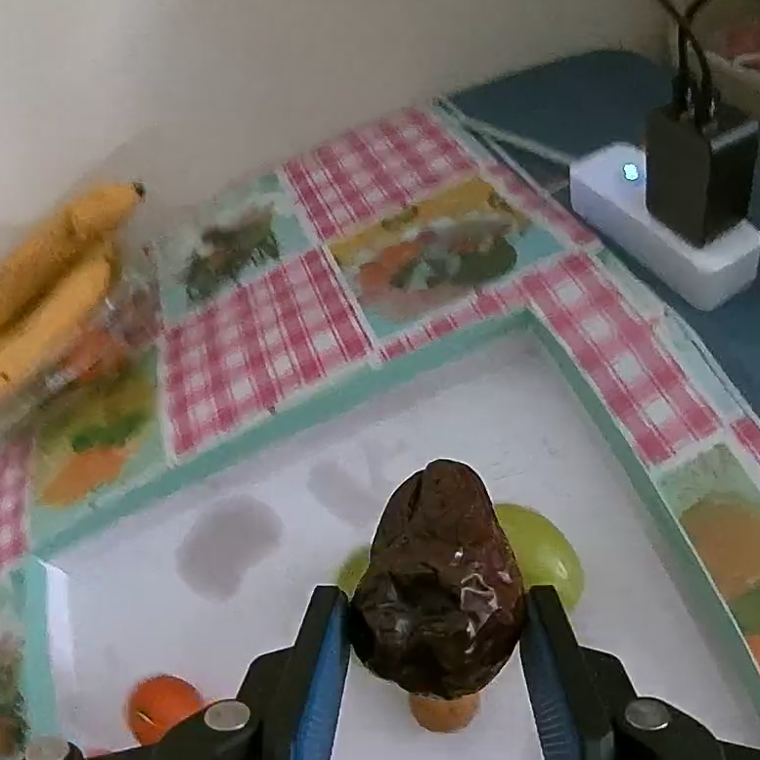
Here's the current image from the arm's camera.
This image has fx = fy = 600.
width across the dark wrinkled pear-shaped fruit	35 mm
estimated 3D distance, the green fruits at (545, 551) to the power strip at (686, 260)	170 mm
